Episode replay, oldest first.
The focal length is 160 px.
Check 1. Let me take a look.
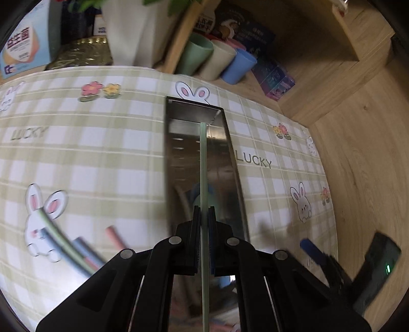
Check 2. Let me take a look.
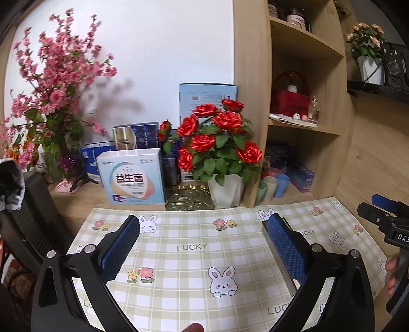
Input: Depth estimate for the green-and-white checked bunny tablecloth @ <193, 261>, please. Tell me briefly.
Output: Its depth is about 39.2 cm.
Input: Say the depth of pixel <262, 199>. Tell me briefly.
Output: Estimated at 69.8 cm.
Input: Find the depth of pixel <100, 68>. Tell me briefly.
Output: Around 49.7 cm.
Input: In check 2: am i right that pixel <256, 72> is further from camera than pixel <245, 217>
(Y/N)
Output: N.
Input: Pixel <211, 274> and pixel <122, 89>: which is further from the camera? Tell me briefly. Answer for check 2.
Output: The farther one is pixel <122, 89>.
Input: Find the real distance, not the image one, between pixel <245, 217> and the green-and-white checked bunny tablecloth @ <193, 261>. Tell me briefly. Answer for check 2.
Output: Looks like 26.2 cm.
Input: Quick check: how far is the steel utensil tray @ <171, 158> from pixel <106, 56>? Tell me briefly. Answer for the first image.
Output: Roughly 35.3 cm in a straight line.
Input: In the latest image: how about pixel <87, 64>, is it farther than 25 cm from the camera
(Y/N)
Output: Y.
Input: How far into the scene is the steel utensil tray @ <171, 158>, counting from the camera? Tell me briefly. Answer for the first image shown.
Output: Looks like 21.6 cm.
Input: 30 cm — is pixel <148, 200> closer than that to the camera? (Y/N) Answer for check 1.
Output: Y.
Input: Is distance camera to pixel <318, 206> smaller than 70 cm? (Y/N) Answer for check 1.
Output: Y.
